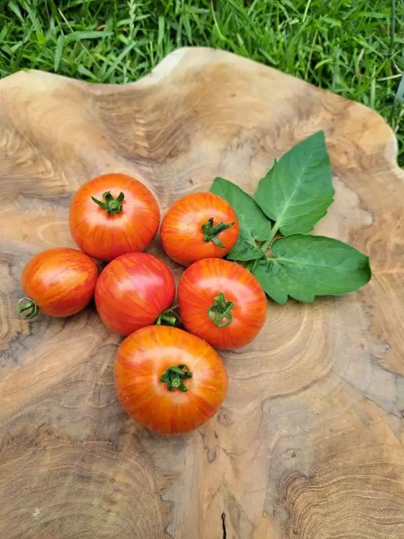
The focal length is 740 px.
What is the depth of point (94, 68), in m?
0.562
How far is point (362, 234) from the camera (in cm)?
45.1
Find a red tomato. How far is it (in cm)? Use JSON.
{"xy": [169, 379], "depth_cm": 36.9}
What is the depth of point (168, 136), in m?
0.467
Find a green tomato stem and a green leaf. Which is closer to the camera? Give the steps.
Green tomato stem: pixel (176, 377), depth ≈ 37.0 cm
Green leaf: pixel (312, 269), depth ≈ 43.8 cm
Compare the depths: 37.0 < 43.8
Closer to the camera: green tomato stem
